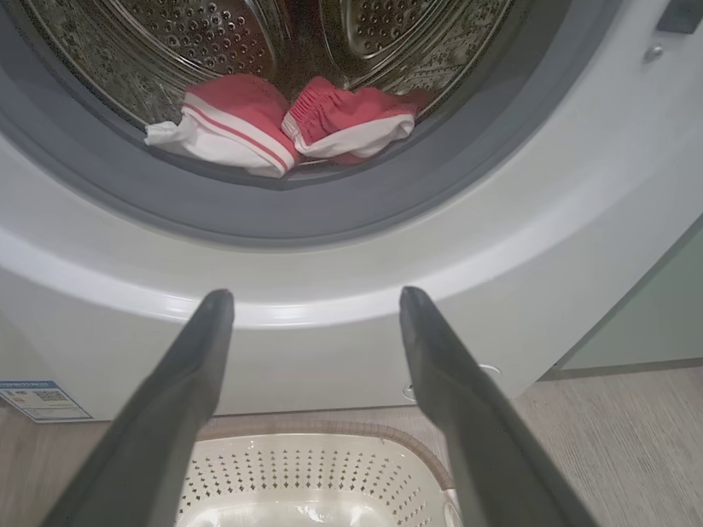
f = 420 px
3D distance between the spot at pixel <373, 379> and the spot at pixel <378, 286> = 0.15 m
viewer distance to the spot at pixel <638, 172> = 0.28 m
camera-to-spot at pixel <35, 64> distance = 0.23 m
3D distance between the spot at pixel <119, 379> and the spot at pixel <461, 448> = 0.43 m
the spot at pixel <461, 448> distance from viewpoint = 0.07 m
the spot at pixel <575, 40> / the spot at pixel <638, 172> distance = 0.11 m
